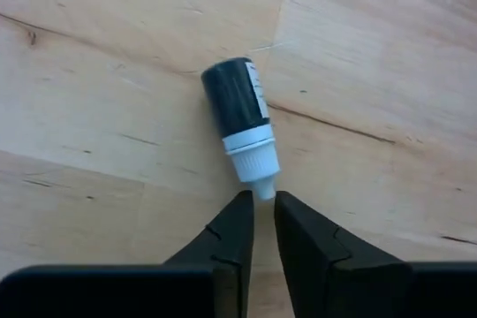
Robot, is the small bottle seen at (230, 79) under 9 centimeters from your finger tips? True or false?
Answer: True
